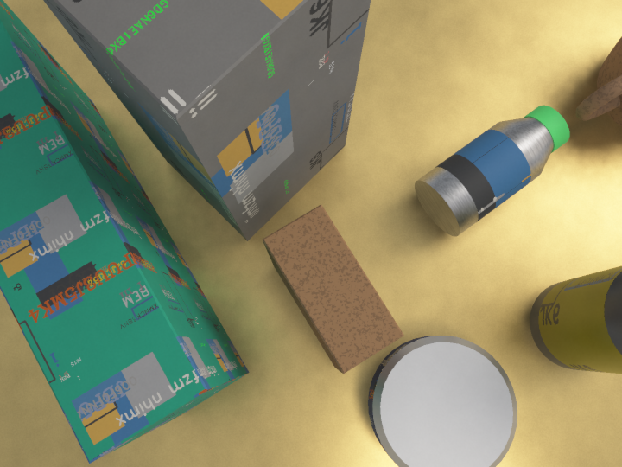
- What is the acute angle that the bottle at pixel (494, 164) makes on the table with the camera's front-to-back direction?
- approximately 53°
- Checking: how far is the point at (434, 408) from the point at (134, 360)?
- approximately 18.6 centimetres
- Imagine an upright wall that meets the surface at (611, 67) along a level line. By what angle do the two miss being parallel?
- approximately 7°
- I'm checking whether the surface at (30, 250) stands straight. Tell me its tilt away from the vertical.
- approximately 90°
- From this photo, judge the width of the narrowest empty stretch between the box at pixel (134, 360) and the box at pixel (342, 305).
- approximately 4.9 centimetres
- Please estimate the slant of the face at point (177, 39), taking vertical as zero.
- approximately 90°
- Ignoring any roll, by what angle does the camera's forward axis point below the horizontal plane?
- approximately 79°
